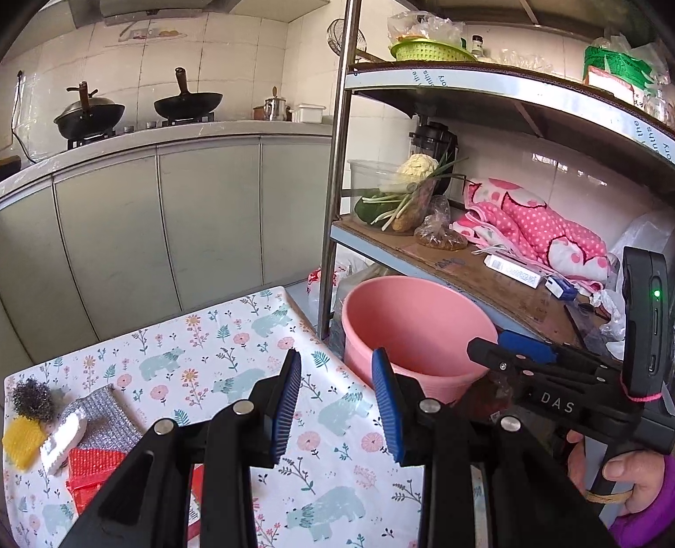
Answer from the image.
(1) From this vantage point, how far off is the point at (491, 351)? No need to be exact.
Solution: 16 centimetres.
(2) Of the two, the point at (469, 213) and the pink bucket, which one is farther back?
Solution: The point at (469, 213).
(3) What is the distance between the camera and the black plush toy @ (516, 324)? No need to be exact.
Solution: Not in frame.
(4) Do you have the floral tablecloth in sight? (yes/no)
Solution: Yes.
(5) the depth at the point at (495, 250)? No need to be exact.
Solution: 52 centimetres.
